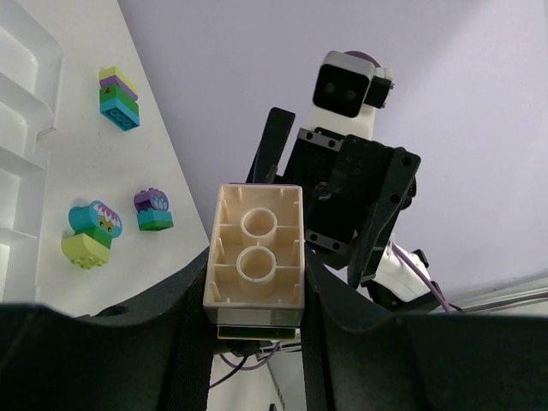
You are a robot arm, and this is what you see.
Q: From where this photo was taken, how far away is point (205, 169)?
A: 847 mm
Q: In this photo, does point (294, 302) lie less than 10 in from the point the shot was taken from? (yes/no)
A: yes
